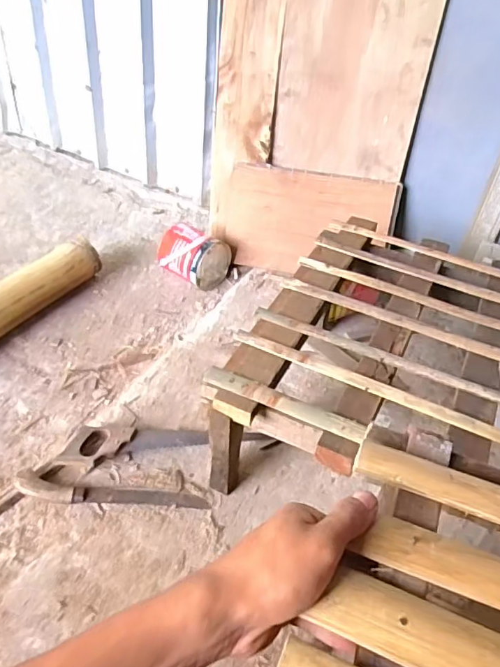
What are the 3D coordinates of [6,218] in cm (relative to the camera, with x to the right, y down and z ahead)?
(-86.5, -40.9, 182.1)

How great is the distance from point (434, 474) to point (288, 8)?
1.29 metres

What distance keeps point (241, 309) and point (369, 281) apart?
0.49 meters

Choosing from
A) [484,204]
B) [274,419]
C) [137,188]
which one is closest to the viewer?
[274,419]

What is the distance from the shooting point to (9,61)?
2067 mm

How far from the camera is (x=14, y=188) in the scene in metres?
1.96

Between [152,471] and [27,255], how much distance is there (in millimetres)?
984

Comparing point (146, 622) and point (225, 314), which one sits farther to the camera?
point (225, 314)

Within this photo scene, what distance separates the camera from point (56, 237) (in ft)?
5.72

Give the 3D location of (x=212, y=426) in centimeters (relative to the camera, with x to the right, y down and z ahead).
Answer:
(-6.5, 16.0, 88.4)

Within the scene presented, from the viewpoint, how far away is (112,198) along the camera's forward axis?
195.1 centimetres

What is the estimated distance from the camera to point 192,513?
3.176 ft

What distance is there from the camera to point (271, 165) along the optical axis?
151.3 centimetres

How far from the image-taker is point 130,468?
103.0 centimetres

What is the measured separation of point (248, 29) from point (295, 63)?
152 millimetres

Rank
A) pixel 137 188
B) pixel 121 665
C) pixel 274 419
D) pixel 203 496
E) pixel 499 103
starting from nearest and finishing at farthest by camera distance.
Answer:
pixel 121 665 < pixel 274 419 < pixel 203 496 < pixel 499 103 < pixel 137 188

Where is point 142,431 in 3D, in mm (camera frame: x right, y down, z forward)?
(-223, 204, 1060)

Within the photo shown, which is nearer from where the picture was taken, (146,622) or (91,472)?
(146,622)

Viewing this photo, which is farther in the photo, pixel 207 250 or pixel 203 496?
pixel 207 250

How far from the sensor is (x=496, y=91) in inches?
47.06

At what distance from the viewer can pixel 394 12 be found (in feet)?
3.92

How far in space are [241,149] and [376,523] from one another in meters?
1.36

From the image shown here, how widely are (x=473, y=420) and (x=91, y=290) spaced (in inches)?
44.92
